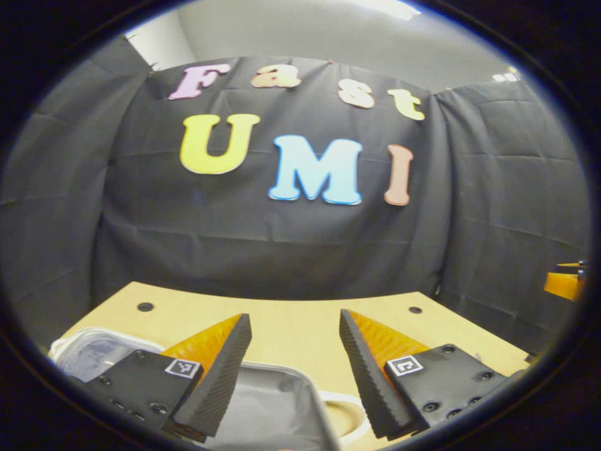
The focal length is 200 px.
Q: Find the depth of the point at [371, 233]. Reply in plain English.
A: The point at [371, 233] lies at roughly 36.2 in from the camera.
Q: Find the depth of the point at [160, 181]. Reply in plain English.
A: The point at [160, 181] lies at roughly 29.2 in from the camera.
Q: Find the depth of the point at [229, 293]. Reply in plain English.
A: The point at [229, 293] lies at roughly 32.3 in from the camera.
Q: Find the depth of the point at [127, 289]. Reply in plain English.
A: The point at [127, 289] lies at roughly 19.0 in from the camera.
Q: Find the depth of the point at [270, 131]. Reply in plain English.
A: The point at [270, 131] lies at roughly 31.6 in from the camera.
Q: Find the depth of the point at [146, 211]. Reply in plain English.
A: The point at [146, 211] lies at roughly 29.0 in from the camera.
